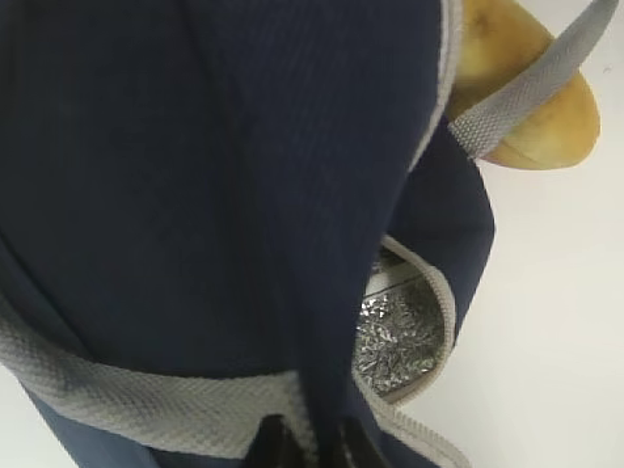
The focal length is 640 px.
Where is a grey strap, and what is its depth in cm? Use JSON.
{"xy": [488, 121], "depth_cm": 29.6}
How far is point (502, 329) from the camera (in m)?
0.360
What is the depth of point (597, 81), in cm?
36.5
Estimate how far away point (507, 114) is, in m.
0.295
